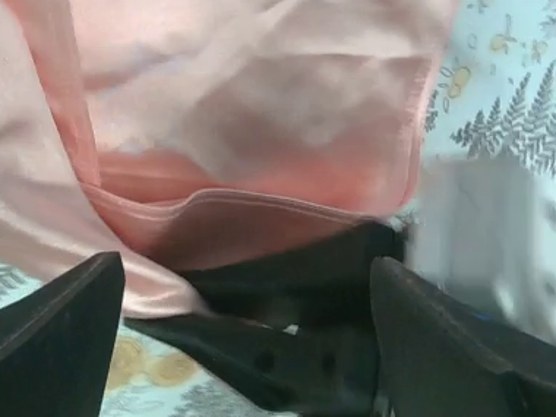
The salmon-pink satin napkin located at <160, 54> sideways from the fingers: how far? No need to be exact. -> 3 centimeters left
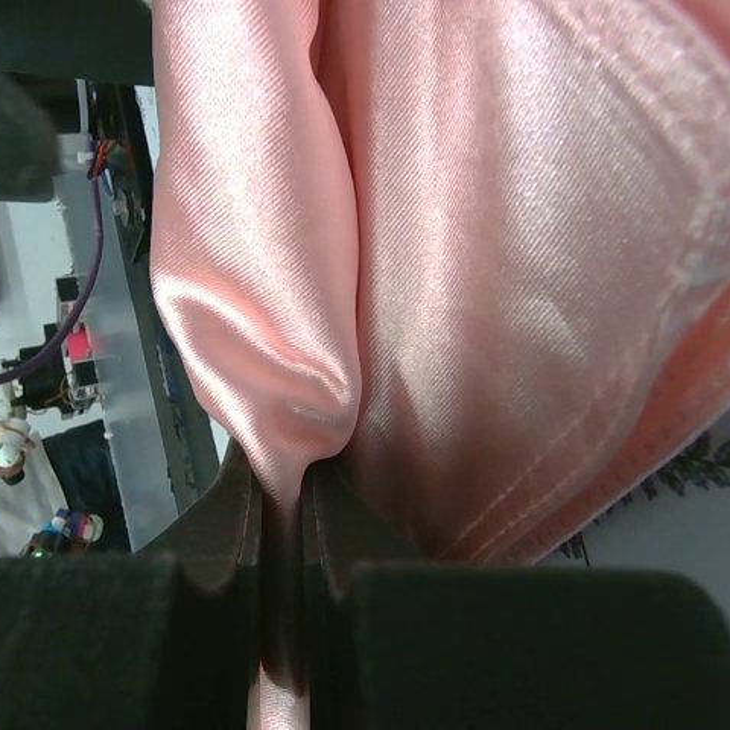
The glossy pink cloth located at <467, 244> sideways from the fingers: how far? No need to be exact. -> 3 centimeters right
